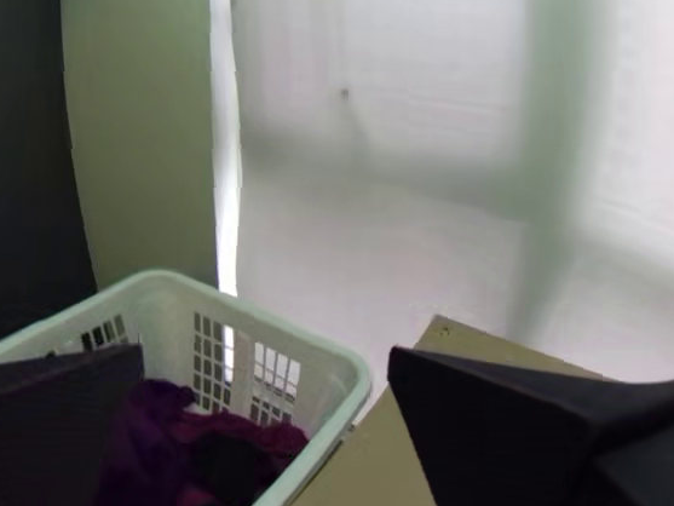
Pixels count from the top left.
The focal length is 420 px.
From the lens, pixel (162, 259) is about 90.5cm away.
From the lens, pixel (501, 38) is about 45.3cm away.
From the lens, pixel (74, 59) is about 80.3cm away.
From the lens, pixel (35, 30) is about 71.5cm away.
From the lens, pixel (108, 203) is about 94.5cm away.
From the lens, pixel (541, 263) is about 55.7cm away.
